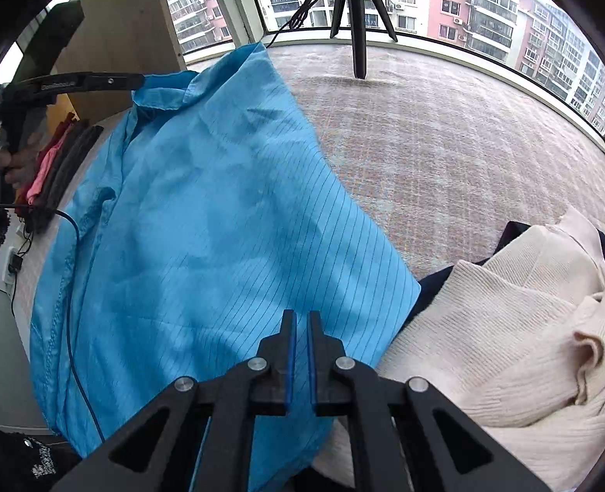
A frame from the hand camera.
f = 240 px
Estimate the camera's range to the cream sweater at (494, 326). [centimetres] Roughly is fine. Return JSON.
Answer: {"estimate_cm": 10}
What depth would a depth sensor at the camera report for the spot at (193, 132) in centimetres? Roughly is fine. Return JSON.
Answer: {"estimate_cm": 22}
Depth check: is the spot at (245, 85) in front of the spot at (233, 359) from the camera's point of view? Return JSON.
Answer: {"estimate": false}
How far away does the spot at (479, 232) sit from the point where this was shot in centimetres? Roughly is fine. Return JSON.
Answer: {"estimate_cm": 16}
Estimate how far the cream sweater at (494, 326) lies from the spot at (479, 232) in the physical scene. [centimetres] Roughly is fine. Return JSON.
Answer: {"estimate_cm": 9}
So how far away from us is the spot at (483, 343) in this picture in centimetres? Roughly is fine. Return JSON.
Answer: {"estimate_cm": 10}
